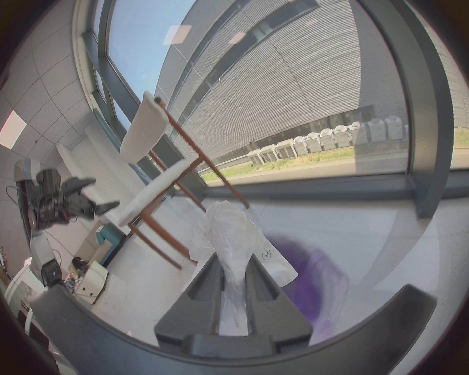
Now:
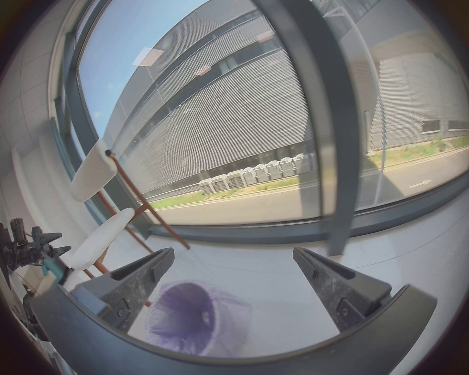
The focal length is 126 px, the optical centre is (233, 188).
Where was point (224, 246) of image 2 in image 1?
[290, 204]
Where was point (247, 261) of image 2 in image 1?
[321, 221]
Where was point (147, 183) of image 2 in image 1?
[201, 141]
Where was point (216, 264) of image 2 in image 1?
[281, 224]
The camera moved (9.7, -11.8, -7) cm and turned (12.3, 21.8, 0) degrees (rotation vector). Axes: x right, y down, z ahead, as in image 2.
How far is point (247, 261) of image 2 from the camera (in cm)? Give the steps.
Match in image 1: (321, 221)
Lens distortion: too large to triangulate
Depth by eye ~ 53.0 cm
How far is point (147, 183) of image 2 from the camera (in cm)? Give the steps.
Match in image 1: (201, 141)
Lens distortion: too large to triangulate
Depth by eye ~ 81.0 cm
